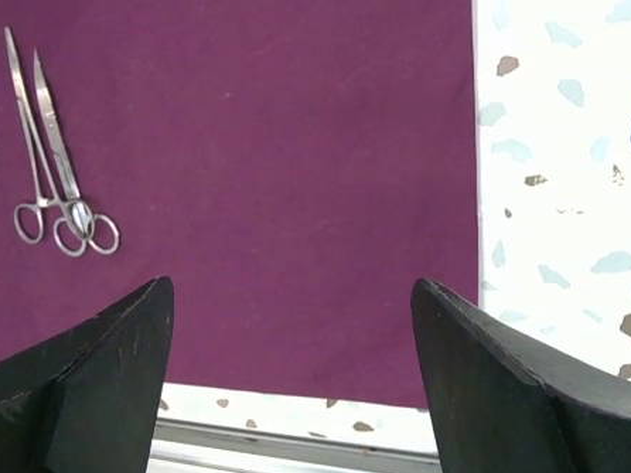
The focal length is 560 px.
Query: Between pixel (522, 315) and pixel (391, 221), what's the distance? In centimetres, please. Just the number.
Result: 8.5
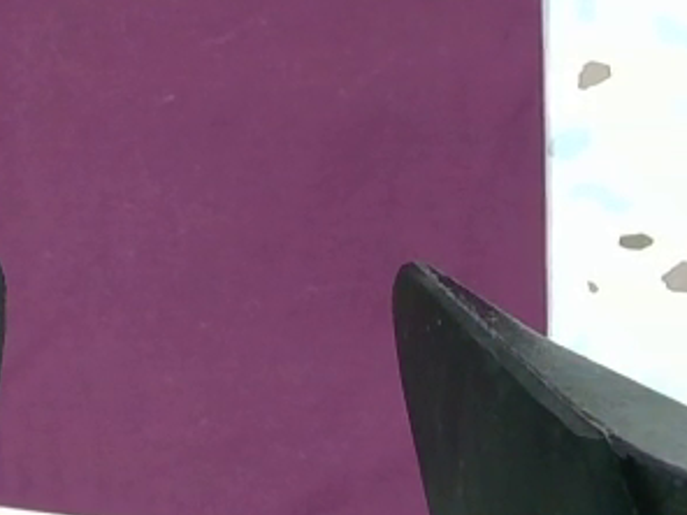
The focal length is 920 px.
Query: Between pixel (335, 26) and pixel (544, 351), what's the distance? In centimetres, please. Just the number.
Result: 21.8
